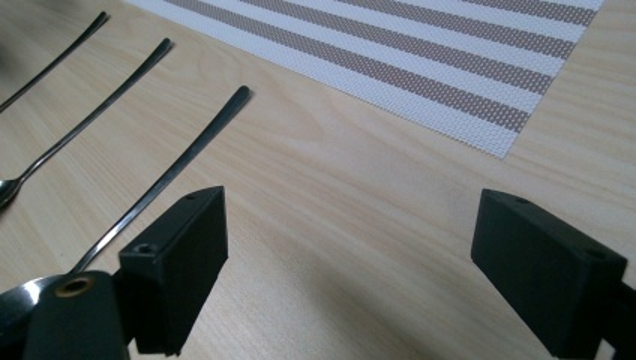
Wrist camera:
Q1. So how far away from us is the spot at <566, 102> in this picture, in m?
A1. 0.139

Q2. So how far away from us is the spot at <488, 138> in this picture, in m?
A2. 0.140

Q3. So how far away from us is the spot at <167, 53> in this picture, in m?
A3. 0.232

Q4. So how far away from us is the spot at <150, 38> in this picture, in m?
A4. 0.247

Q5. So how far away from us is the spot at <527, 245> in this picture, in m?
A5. 0.075

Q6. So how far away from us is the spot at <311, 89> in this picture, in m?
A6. 0.180

